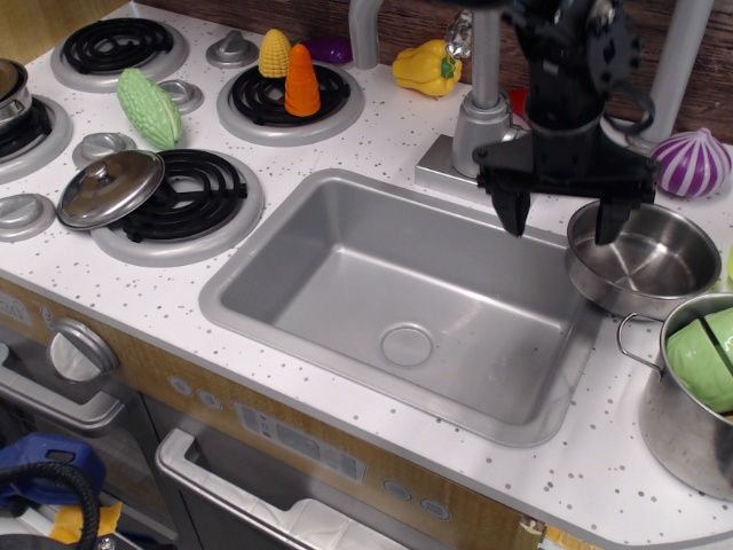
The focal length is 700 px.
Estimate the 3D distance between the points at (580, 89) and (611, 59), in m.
0.019
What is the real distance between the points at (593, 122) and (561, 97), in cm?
2.3
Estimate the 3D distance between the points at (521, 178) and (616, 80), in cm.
9.4
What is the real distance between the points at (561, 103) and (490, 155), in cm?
7.3
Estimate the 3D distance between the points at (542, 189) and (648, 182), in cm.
6.0
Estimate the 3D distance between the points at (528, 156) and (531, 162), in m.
0.005
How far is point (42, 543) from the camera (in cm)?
25.8
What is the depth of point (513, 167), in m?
0.399
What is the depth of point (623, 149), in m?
0.387
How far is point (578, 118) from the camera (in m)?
0.344
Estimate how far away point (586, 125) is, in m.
0.346
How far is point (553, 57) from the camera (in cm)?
32.8
